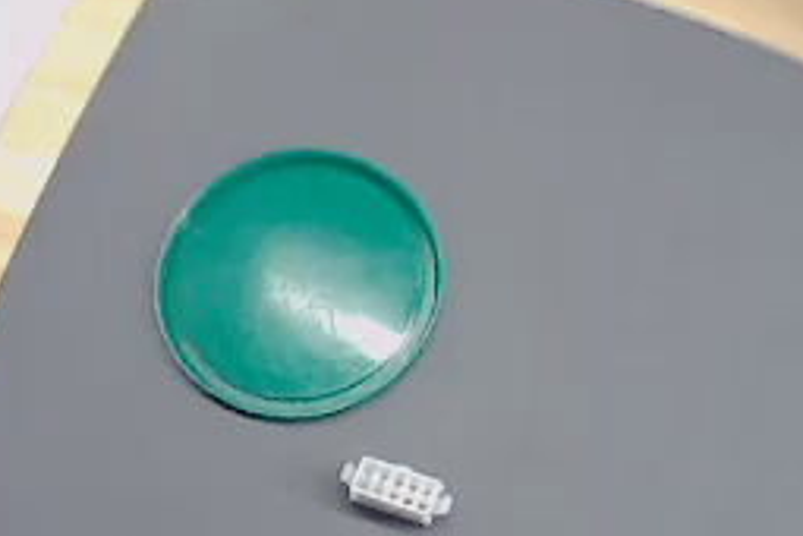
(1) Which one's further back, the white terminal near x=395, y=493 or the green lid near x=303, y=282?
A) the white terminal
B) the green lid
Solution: B
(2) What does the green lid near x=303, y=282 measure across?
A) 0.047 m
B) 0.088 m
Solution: B
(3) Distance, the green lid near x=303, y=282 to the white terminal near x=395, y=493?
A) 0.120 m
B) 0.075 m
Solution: B
